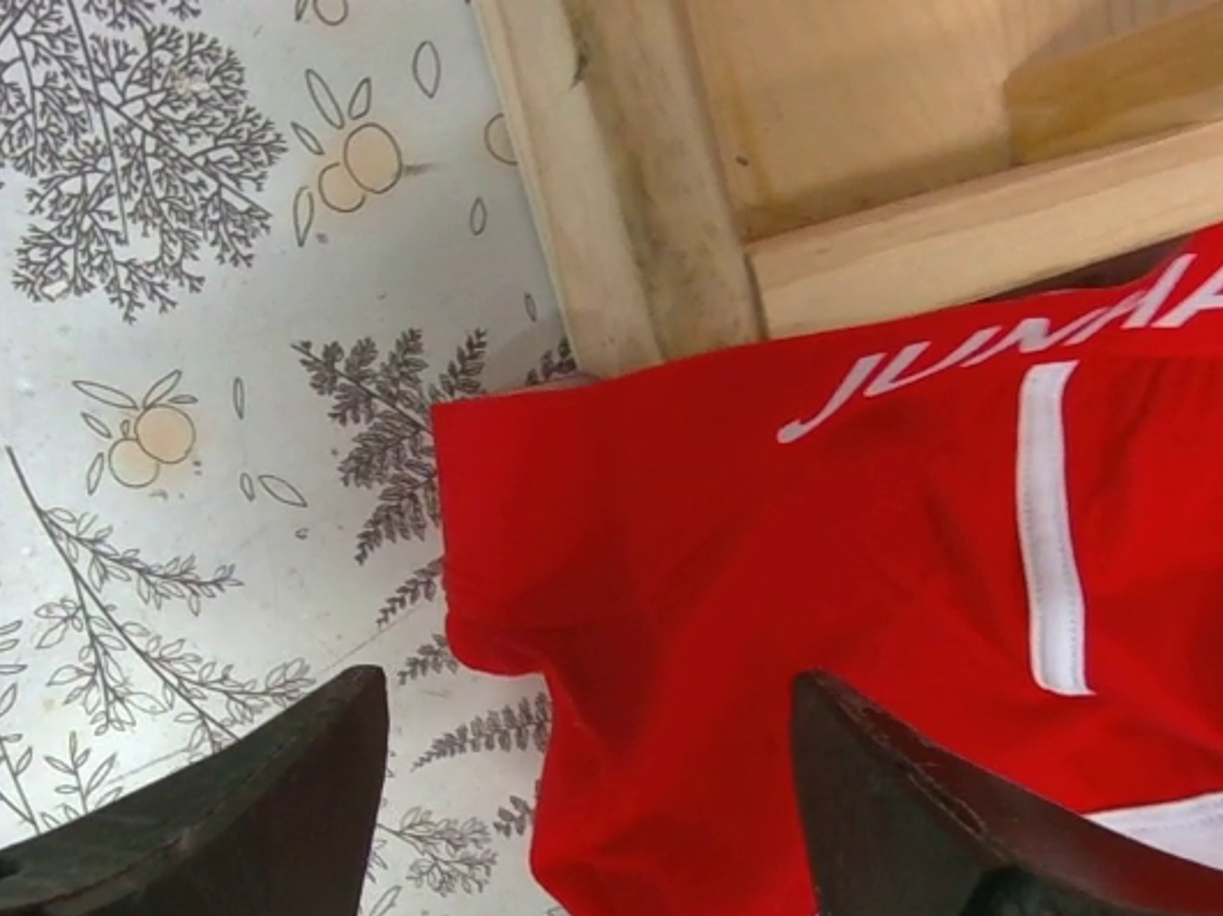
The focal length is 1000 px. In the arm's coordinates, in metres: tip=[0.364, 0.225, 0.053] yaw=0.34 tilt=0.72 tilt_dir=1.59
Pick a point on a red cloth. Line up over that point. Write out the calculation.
Red cloth: pixel (1154, 531)
Where the gripper would land: (557, 648)
Error right in the image ≈ 0.130 m
Error up in the image ≈ 0.011 m
Image right, in the arm's axes = (cos(yaw), sin(yaw)) = (cos(0.34), sin(0.34)) = (0.943, 0.333)
Image up, in the arm's axes = (-sin(yaw), cos(yaw)) = (-0.333, 0.943)
Move = error right × image right + error up × image up = 0.130 × (0.943, 0.333) + 0.011 × (-0.333, 0.943) = (0.119, 0.054) m
New position = tip + move = (0.364, 0.225) + (0.119, 0.054) = (0.483, 0.279) m
Distance to move = √(0.119² + 0.054²) = 0.131 m
Lined up to begin with (within 0.02 m)? 0.131 ≥ 0.02, so no
